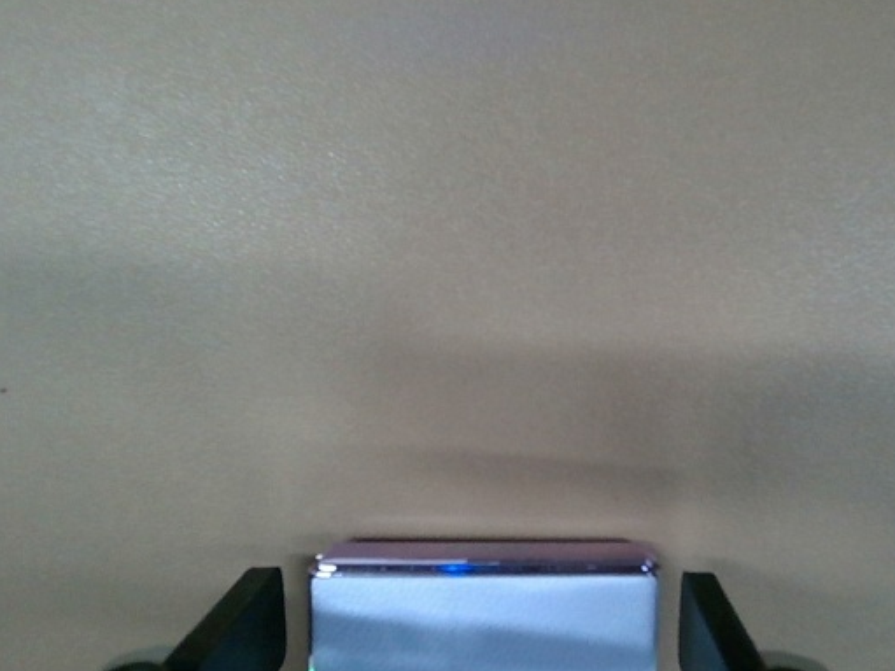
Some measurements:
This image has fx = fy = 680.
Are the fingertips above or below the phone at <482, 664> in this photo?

In the photo, the fingertips are above the phone at <482, 664>.

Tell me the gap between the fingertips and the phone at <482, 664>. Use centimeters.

The phone at <482, 664> is 2 cm away.

